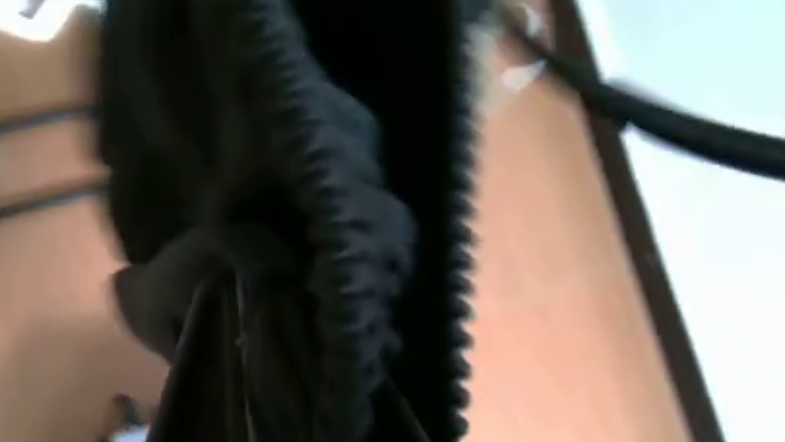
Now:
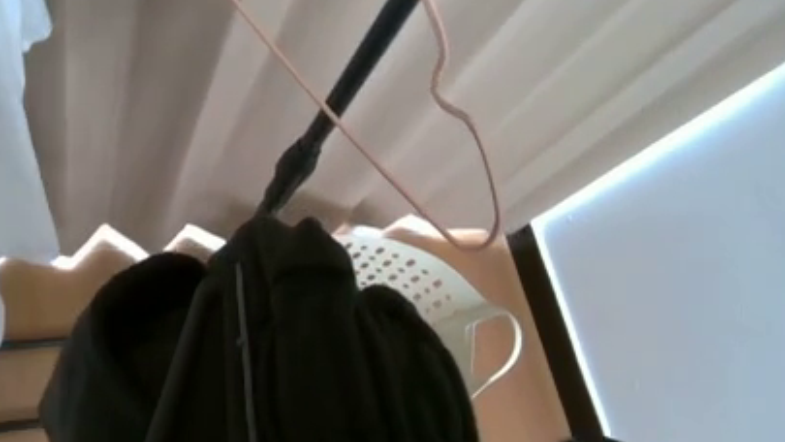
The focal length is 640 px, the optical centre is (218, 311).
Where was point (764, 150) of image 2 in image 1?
out of view
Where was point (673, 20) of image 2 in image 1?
out of view
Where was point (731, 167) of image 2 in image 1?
out of view
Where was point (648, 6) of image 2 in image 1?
out of view
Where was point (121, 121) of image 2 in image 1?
out of view
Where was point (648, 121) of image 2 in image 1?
out of view
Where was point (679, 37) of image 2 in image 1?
out of view
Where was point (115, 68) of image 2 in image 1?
out of view
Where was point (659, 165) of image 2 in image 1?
out of view
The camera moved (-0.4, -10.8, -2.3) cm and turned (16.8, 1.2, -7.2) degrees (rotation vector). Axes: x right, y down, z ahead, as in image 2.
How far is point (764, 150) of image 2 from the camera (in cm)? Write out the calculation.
In image 1: out of view, so can't triangulate
Depth by eye ≈ 113.2 cm
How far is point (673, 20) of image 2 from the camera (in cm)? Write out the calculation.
In image 1: out of view, so can't triangulate
Depth by eye ≈ 93.9 cm
